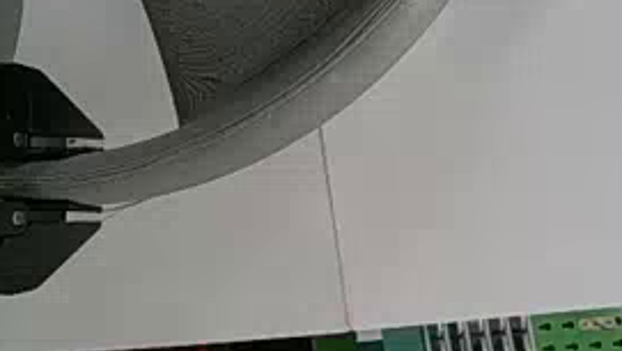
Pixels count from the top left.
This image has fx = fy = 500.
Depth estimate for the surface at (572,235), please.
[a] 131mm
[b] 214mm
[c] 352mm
c
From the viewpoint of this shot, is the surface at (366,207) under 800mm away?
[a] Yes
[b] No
a
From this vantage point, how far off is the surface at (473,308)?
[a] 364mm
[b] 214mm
a
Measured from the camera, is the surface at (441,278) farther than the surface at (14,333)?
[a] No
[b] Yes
a
